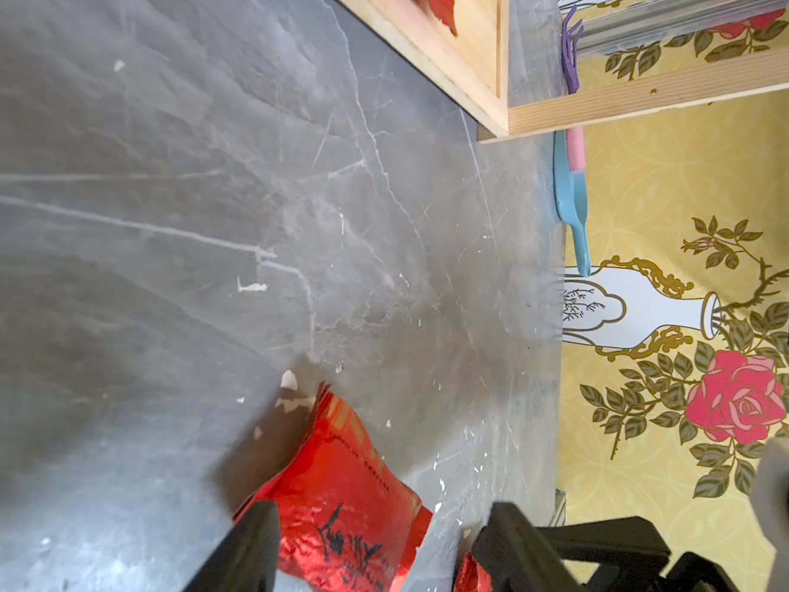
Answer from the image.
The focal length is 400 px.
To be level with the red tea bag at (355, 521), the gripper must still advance 39 mm.
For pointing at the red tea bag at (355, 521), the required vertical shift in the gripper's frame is down.
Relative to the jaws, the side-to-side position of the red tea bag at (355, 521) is 8 mm to the left.
